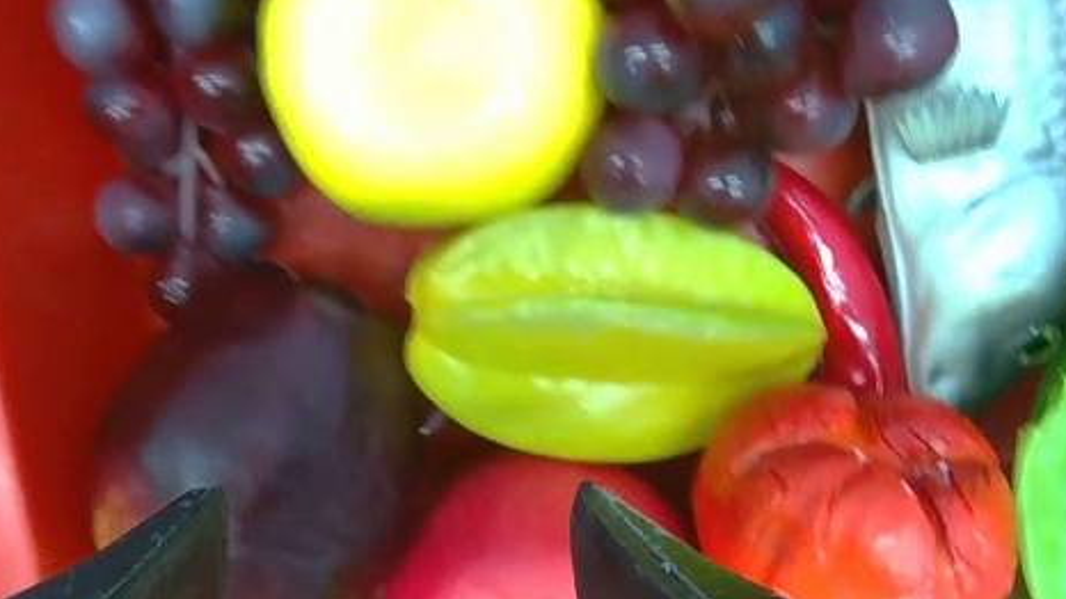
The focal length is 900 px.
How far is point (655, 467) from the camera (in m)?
0.217
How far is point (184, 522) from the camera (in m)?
0.122
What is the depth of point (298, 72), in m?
0.176
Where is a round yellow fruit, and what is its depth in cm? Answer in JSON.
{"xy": [428, 17], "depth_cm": 17.0}
